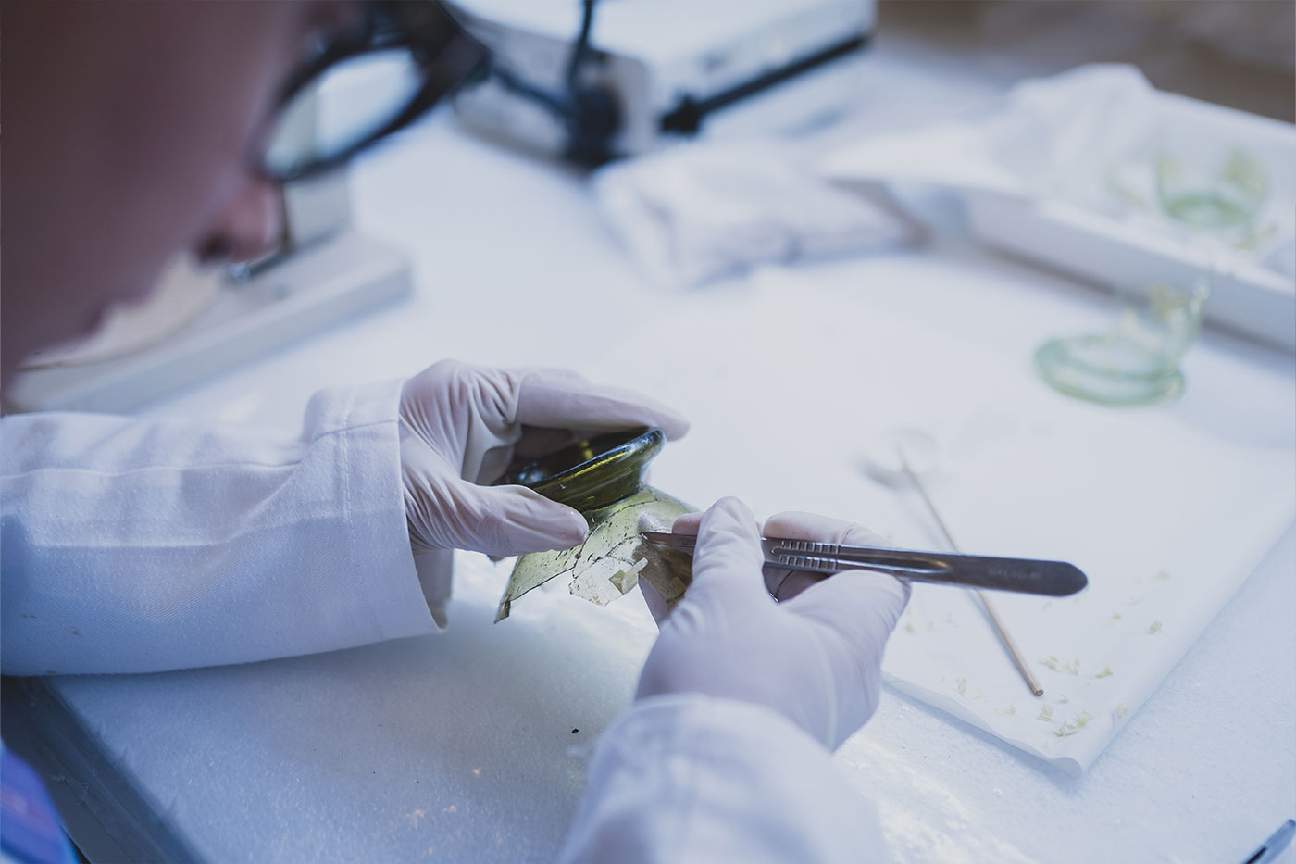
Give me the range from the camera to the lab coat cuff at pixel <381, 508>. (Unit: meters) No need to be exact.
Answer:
The lab coat cuff at pixel <381, 508> lies at roughly 0.47m from the camera.
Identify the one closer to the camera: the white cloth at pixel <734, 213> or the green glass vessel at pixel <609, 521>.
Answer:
In the comparison between the white cloth at pixel <734, 213> and the green glass vessel at pixel <609, 521>, the closer to the camera is the green glass vessel.
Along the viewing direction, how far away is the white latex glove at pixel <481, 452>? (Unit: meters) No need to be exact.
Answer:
The picture puts the white latex glove at pixel <481, 452> at a depth of 0.53m.
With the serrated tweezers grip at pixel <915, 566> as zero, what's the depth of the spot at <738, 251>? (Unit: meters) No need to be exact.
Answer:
The range offset of the spot at <738, 251> beyond the serrated tweezers grip at pixel <915, 566> is 0.33m.
